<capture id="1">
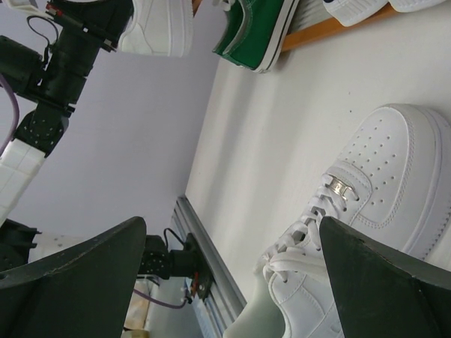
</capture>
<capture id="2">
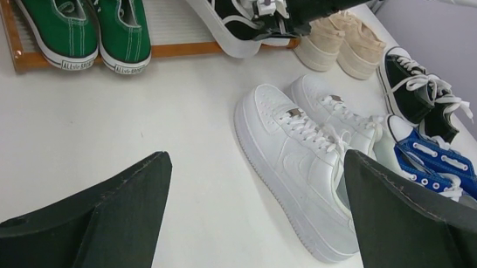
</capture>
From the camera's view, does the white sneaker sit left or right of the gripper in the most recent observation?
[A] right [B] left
[A] right
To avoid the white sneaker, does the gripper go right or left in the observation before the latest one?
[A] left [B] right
[A] left
